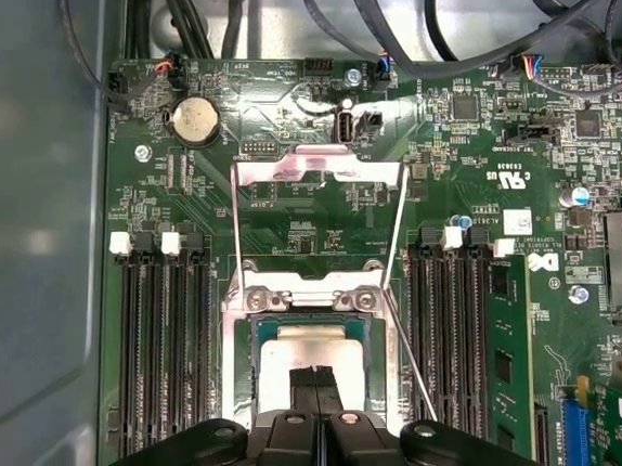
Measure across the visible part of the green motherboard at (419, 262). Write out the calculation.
Real span ≈ 22.4 cm
Opposite edges: (105, 261), (605, 263)
Span in the image = √((605 − 105)² + (263 − 261)²) = 500 px
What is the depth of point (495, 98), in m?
0.199
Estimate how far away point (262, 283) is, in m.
0.180
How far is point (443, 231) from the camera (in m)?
0.176
